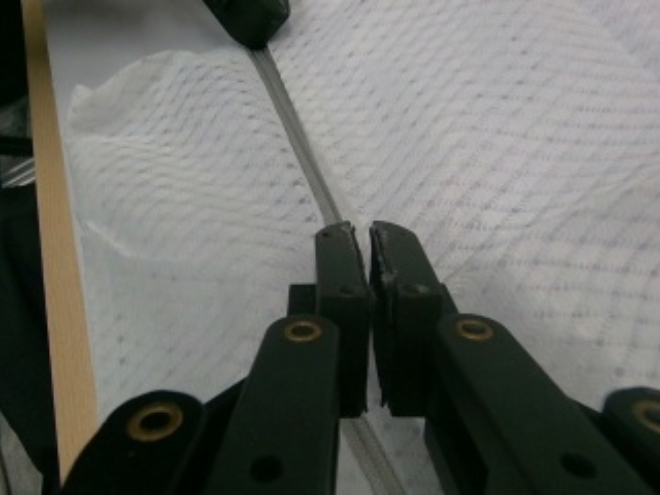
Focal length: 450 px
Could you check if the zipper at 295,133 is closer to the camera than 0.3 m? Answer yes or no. yes
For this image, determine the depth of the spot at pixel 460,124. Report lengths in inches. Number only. 5.5
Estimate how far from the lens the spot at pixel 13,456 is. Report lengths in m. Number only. 0.209
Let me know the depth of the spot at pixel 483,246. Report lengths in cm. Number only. 12.4
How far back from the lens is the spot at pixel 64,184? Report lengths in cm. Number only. 21.0
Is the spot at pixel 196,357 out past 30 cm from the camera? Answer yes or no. no
